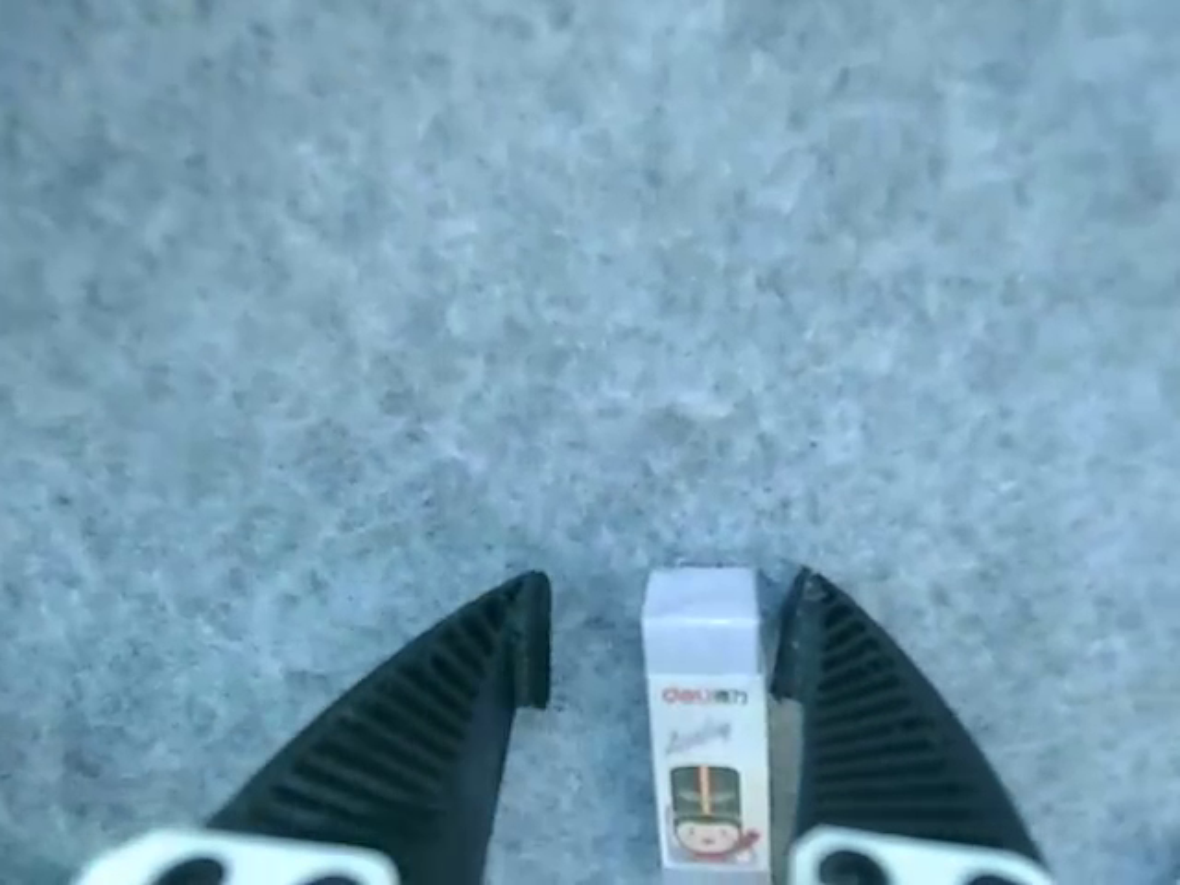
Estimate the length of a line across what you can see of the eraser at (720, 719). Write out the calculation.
Physical span: about 1.5 cm
Opposite edges: (649, 724), (766, 716)
Apparent span = sqrt((766 - 649)^2 + (724 - 716)^2) = 117 px
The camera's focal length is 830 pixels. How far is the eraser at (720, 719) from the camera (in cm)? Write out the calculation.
Depth = focal length * physical span / apparent span = 830 * 1.5 / 117 = 10.6 cm
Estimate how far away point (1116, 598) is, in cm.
11.6
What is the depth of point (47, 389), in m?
0.126
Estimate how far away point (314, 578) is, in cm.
13.1
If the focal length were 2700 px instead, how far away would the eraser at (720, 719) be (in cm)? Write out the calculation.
Depth = focal length * physical span / apparent span = 2700 * 1.5 / 117 = 34.6 cm
